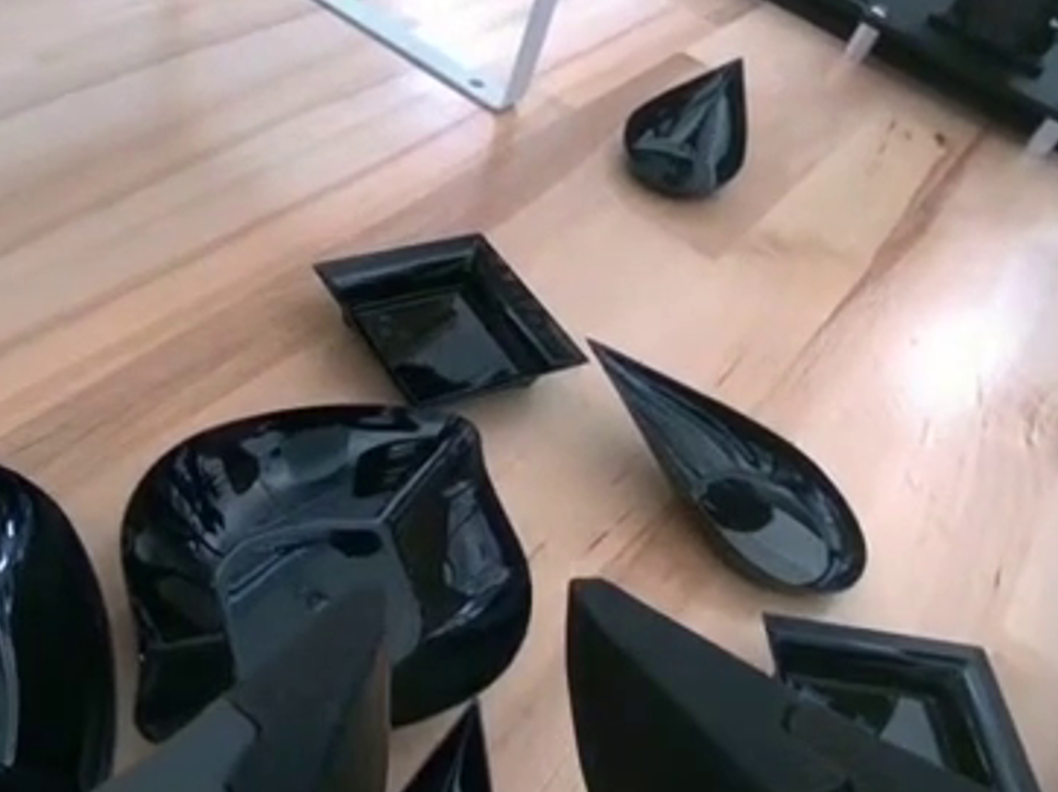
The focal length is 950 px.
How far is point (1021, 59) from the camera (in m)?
0.501
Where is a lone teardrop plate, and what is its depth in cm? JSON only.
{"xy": [685, 130], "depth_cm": 39.3}
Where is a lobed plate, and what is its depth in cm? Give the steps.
Position in the image: (320, 556)
Opposite edges: (125, 581), (522, 553)
Span in the image = sqrt((522 - 125)^2 + (581 - 553)^2) = 398 px
True span: about 8.9 cm
Depth = focal length * true span / span in the image = 950 * 8.9 / 398 = 21.2 cm
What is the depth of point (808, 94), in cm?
48.5
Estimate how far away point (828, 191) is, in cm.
42.4
